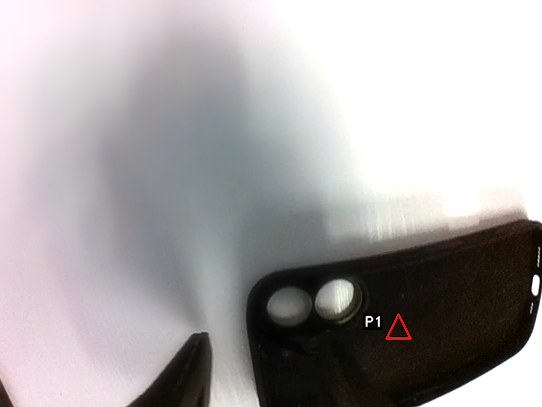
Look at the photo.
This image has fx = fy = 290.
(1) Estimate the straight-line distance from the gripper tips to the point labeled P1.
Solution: 5.5 centimeters
